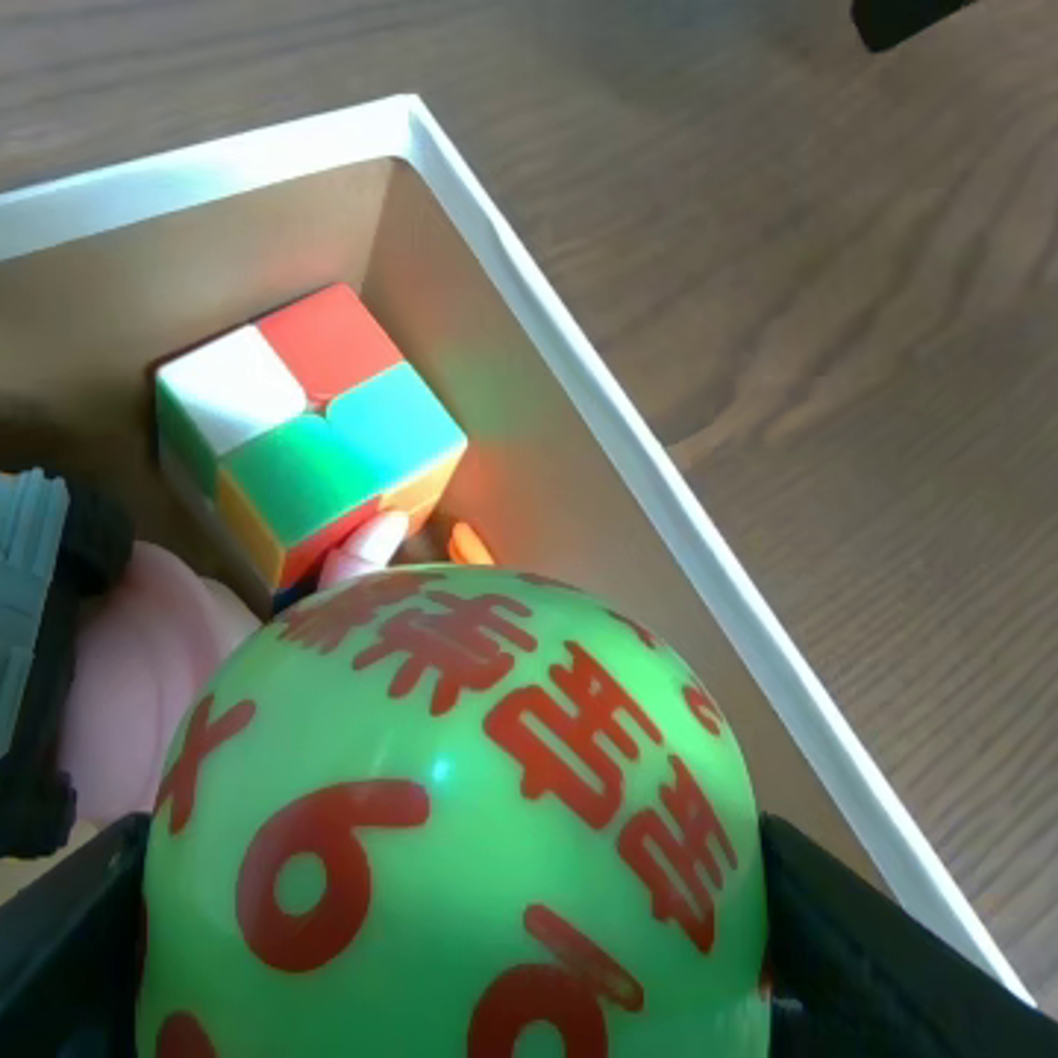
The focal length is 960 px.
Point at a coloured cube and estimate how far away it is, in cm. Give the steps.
Location: (310, 439)
Edge pixels: (227, 333), (365, 519)
Apparent size = √((365 − 227)² + (519 − 333)²) = 232 px
Actual size ≈ 5.1 cm
Depth = focal length × actual size / apparent size = 960 × 5.1 / 232 = 21.1 cm
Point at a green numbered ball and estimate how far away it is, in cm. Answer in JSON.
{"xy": [454, 877], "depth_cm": 7.0}
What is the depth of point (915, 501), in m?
0.302
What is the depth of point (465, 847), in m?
0.070
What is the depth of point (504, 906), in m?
0.069
